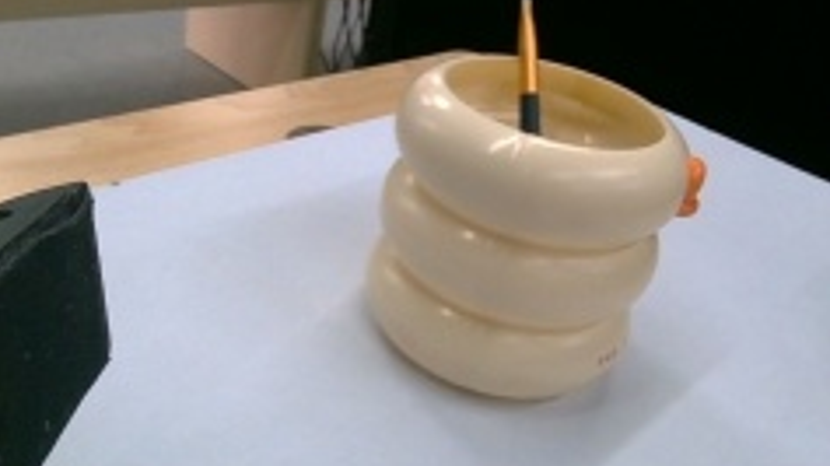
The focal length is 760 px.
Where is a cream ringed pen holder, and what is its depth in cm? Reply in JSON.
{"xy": [530, 229], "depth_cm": 23.2}
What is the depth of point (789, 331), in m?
0.34
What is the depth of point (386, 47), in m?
1.59
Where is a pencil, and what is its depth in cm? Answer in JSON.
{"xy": [530, 64], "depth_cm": 28.8}
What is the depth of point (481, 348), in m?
0.26
